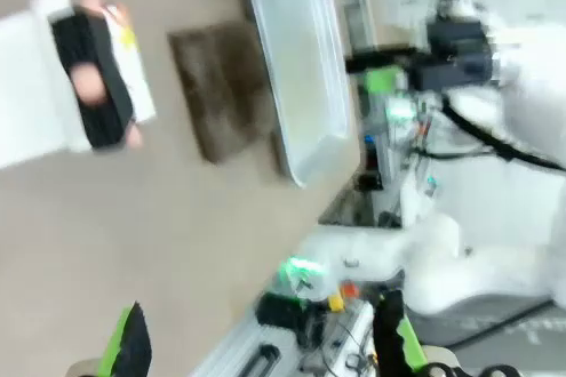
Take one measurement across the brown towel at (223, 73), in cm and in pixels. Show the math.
Physical size ≈ 16.2 cm
Edge pixels: (211, 27), (243, 147)
Apparent size = √((243 - 211)² + (147 - 27)²) = 124 px
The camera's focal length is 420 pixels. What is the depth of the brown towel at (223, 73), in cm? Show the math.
Distance = focal length · physical size / apparent size = 420 · 16.2 / 124 = 54.9 cm
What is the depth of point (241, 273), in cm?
58.0
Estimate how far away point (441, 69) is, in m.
0.41
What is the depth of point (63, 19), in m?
0.19
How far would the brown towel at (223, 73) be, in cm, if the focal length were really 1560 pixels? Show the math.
Distance = focal length · physical size / apparent size = 1560 · 16.2 / 124 = 203.8 cm
